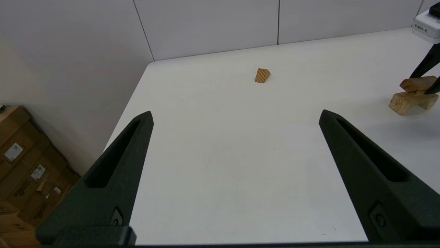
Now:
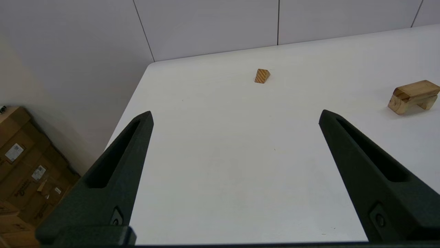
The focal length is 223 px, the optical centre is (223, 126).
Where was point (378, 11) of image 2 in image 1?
[378, 10]
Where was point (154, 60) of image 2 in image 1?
[153, 59]
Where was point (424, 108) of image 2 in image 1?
[425, 108]
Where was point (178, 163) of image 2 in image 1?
[178, 163]
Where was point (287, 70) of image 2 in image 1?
[287, 70]
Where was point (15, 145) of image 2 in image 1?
[15, 145]
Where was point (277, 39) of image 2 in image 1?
[277, 39]
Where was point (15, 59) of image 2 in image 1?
[14, 58]
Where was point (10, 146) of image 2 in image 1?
[9, 146]
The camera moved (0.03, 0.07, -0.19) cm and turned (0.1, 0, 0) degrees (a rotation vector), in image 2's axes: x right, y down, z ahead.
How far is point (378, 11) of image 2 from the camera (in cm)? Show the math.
Same point in image 1: (378, 10)
Lens distortion: small
Without the rotation = (378, 10) rotated by (-0.1, 0, 0) degrees = (378, 10)
Parallax in y = 10 − 11 = -1 px, too small to triangulate
Depth ≈ 63.7 cm
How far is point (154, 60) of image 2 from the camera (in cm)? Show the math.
Same point in image 1: (153, 59)
Lens distortion: small
Without the rotation = (153, 59) rotated by (-0.1, 0, 0) degrees = (153, 59)
Parallax in x = 153 − 154 = -1 px, too small to triangulate
Depth ≈ 72.9 cm
